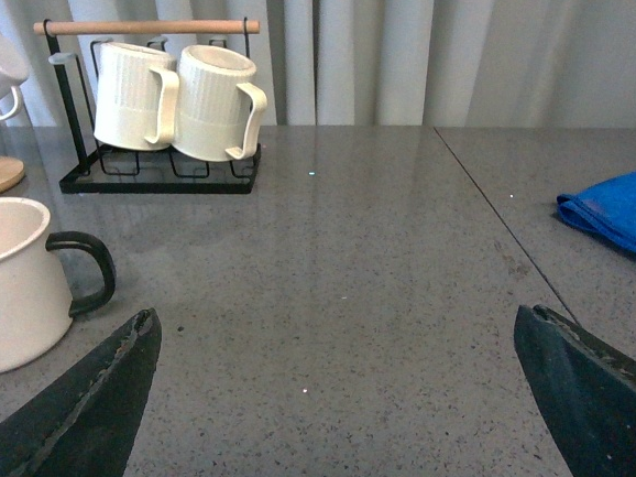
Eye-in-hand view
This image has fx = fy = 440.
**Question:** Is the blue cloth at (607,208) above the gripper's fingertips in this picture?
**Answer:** yes

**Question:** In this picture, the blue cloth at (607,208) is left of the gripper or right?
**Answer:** right

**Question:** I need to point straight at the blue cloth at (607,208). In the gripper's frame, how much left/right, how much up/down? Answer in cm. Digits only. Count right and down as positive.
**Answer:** 30.0, 13.2

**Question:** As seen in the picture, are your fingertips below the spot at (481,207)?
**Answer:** yes

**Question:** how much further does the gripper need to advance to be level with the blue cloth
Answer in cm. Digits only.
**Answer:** 29.4

